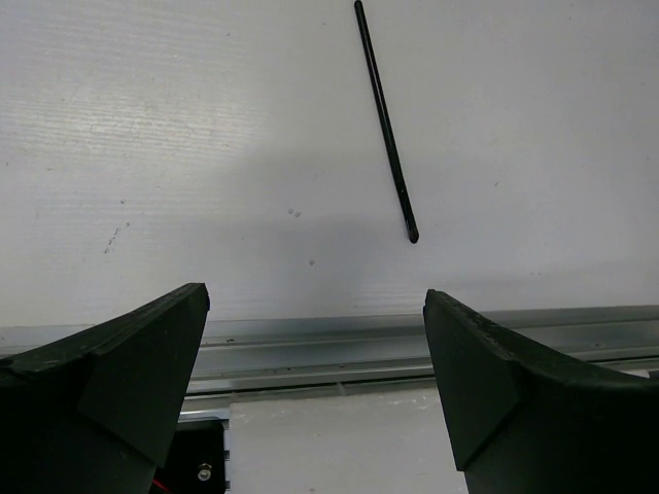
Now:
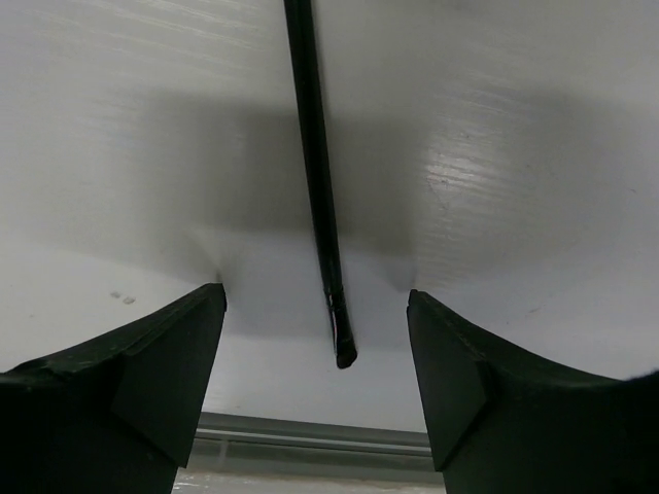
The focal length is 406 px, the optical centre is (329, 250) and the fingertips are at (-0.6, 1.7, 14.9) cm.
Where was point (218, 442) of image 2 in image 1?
[334, 385]
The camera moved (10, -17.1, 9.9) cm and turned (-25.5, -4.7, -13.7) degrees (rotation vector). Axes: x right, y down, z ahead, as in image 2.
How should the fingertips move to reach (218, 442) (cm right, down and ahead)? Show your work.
Same point in image 1: (334, 385)
Lens distortion: small
Without the rotation = (334, 385) rotated by (25.5, 4.7, 13.7) degrees = (357, 202)
Shift in y = 202 − 442 = -240 px
Pixels from centre = 202 − 250 = -48 px
Depth = (focal length × move down − pixels from centre × move ahead) ÷ shift = (406 × (-17.1) − (-48) × 9.9) ÷ (-240) = (-6942.6 − (-475.2)) ÷ (-240) = -6467.4 ÷ (-240) = 26.9 cm
Right of the camera = (x − centre x) × depth ÷ focal length = (218 − 329) × 26.9 ÷ 406 = -7.4 cm
Down from the camera = (y − centre y) × depth ÷ focal length = (442 − 250) × 26.9 ÷ 406 = 12.7 cm
From the fingertips = (right, down, depth) − fingertips = (-7.4, 12.7, 26.9) − (-0.6, 1.7, 14.9) = (-6.8, 11.0, 12.0) cm
Between the fingers? no
